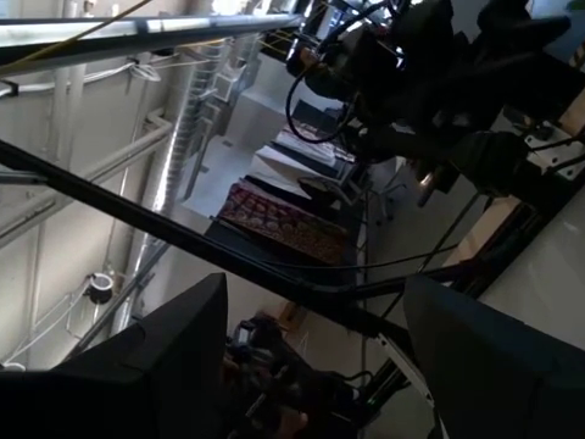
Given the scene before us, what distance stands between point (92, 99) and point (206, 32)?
1162 millimetres

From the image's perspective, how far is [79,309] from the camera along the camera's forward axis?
4.493m

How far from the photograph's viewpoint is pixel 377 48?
1.470 feet

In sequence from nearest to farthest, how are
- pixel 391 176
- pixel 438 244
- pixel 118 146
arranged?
pixel 438 244 < pixel 118 146 < pixel 391 176

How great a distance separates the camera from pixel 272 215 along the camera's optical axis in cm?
426.5

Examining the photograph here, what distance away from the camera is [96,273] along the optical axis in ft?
15.231

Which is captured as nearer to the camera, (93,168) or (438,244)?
(438,244)

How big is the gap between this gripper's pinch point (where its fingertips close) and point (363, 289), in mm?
655

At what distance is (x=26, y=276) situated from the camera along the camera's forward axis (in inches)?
131.47

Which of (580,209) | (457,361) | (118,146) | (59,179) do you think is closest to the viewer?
(457,361)

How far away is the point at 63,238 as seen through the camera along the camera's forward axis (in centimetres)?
372.4

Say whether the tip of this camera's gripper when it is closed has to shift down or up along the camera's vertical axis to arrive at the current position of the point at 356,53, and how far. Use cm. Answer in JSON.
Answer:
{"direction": "up", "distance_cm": 20.4}

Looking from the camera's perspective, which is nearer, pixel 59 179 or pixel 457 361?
pixel 457 361

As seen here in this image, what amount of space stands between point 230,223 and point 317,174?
1426mm

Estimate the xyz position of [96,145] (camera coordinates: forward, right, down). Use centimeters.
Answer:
(371.5, -185.8, -69.9)

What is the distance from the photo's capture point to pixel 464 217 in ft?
9.481

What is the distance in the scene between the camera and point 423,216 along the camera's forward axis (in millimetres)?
3531

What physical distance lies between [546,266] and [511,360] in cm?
63.0

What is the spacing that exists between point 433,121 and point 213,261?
1.559 feet

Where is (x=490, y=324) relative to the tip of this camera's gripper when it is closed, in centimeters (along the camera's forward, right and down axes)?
(-3.3, 3.0, 0.1)

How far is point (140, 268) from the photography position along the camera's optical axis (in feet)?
17.179

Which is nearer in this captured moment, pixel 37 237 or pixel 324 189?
pixel 37 237

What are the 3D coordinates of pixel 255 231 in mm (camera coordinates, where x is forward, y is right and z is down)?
(4043, -381, 118)

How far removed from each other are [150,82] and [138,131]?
553 millimetres

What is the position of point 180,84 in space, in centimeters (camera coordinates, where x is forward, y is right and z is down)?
(470.2, -133.1, -160.3)

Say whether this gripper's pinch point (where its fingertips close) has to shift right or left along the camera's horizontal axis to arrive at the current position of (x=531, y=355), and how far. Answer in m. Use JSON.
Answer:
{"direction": "right", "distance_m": 0.031}

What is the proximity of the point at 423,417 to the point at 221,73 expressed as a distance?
5335mm
